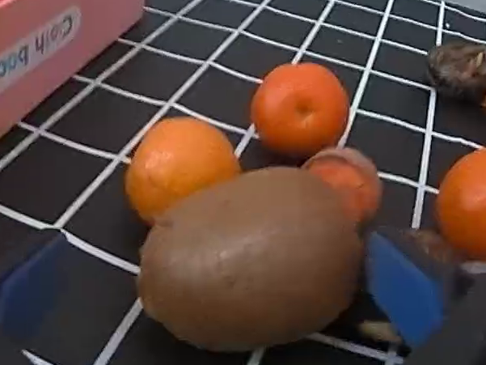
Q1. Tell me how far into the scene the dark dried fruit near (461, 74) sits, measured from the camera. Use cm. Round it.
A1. Around 31 centimetres.

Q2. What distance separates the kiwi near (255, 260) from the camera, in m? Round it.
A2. About 0.15 metres.

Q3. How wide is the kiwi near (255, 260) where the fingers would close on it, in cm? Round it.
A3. 6 centimetres wide.

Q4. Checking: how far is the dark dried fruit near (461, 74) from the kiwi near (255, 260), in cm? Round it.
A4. Approximately 21 centimetres.

